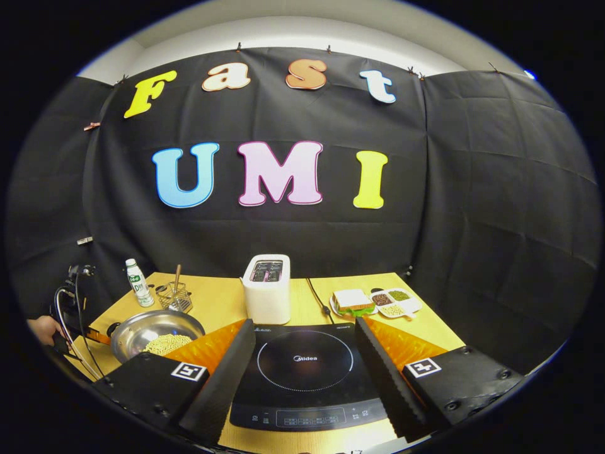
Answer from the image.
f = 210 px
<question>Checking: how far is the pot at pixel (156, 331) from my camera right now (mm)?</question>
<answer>Around 386 mm.</answer>
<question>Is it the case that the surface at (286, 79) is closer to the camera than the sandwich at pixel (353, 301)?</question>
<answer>no</answer>
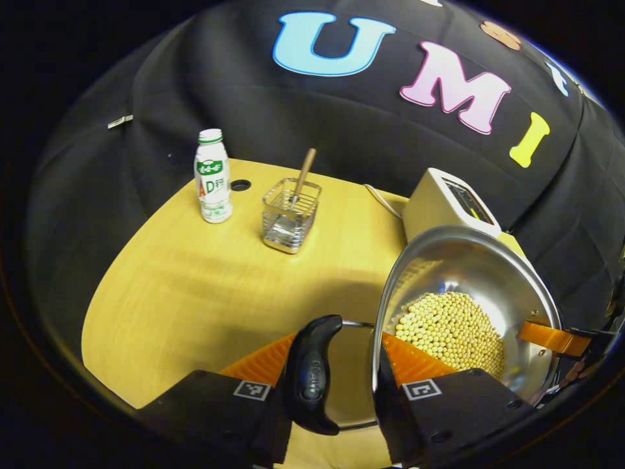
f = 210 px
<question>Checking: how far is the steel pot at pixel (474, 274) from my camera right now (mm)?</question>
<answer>Around 189 mm.</answer>
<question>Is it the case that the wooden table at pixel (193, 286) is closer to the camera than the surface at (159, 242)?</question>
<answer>yes</answer>
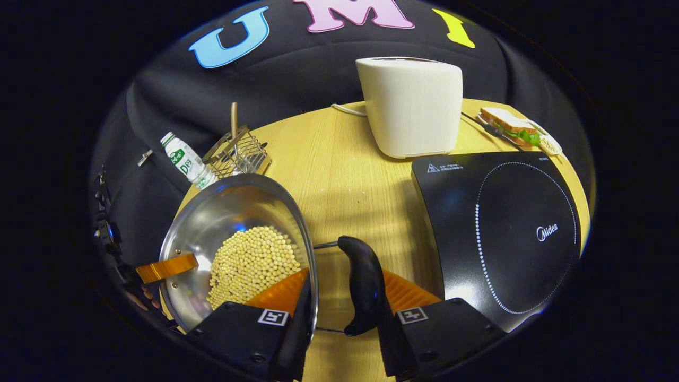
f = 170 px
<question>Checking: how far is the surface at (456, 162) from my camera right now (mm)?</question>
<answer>Around 155 mm.</answer>
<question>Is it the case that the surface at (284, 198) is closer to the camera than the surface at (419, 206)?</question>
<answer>yes</answer>
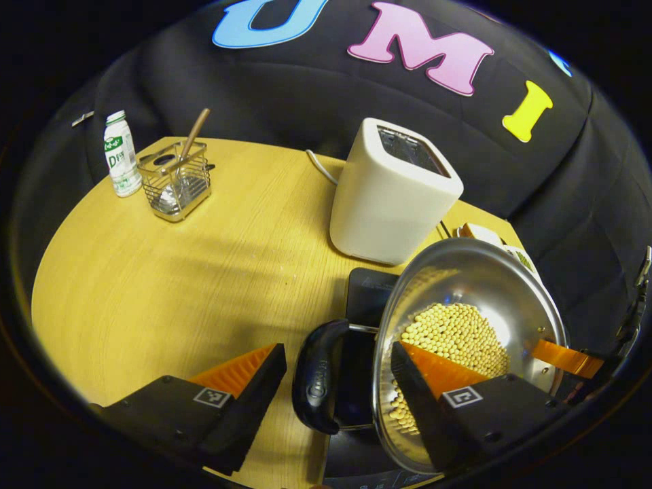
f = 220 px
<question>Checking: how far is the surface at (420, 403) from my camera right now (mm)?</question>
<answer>Around 76 mm.</answer>
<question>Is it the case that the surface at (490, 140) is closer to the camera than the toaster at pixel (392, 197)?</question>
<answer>no</answer>
